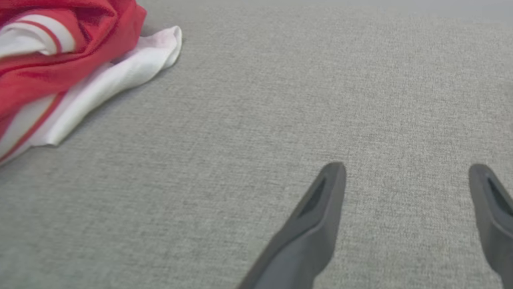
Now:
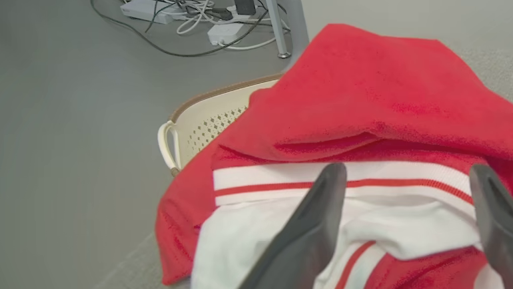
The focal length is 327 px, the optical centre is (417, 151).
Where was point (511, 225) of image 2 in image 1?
on the gripper
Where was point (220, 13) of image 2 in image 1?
out of view
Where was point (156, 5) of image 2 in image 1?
out of view
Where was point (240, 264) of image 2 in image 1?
out of view
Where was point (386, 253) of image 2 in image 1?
out of view
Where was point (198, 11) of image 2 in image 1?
out of view
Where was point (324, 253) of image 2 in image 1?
on the gripper
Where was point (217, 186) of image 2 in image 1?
out of view
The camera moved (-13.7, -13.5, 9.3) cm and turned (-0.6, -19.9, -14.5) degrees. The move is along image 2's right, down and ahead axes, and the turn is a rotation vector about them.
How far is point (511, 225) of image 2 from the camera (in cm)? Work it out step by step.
In image 1: it moves with the camera, so can't triangulate
Estimated depth ≈ 7.8 cm
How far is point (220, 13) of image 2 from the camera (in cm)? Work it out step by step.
In image 1: out of view, so can't triangulate
Estimated depth ≈ 129.2 cm
